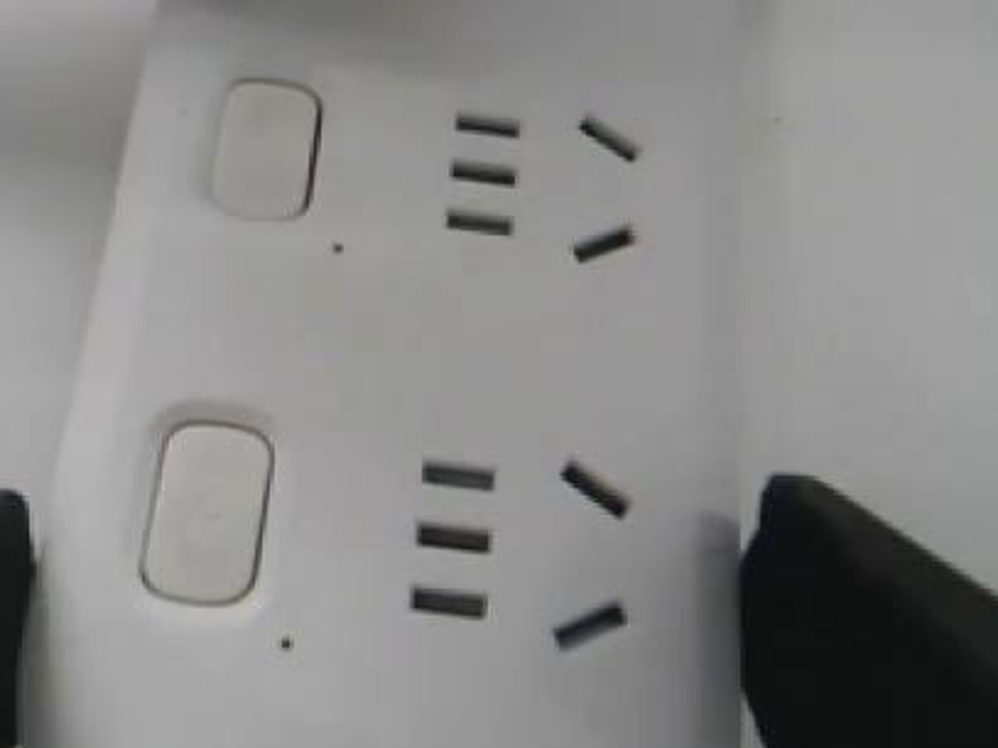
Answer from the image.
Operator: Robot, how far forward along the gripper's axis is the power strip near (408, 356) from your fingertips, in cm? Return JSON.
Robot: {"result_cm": 0.8}
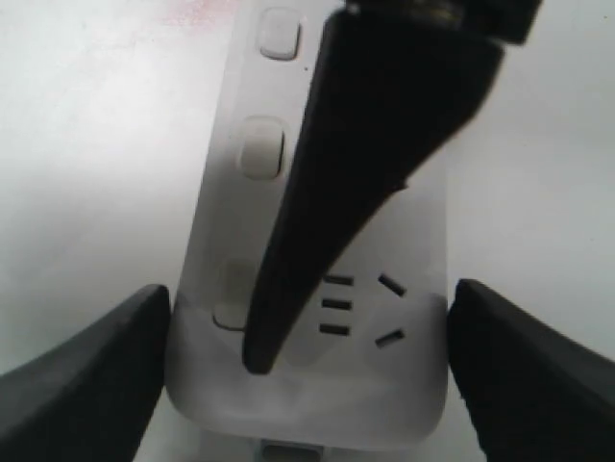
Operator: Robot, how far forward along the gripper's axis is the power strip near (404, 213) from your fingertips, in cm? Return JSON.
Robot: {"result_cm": 0.9}
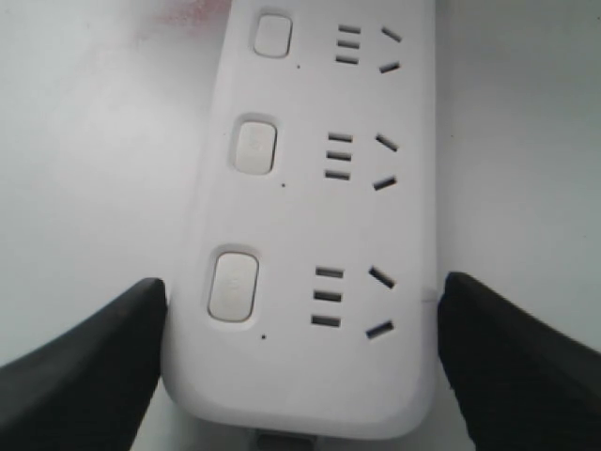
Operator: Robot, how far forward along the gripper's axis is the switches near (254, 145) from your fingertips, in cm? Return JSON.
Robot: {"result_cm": 2.1}
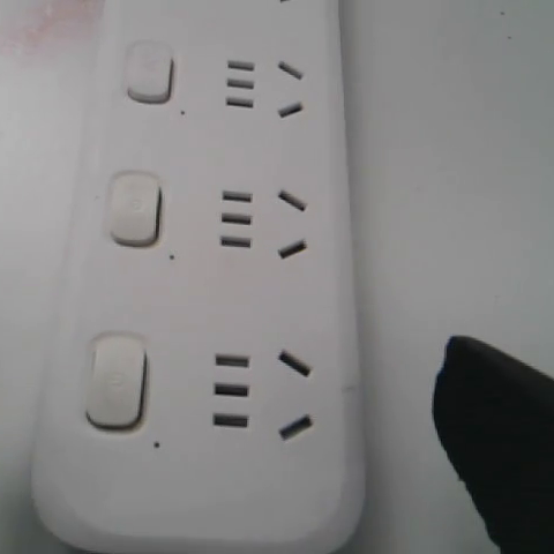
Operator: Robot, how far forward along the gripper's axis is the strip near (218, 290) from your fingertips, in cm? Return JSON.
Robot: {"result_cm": 1.8}
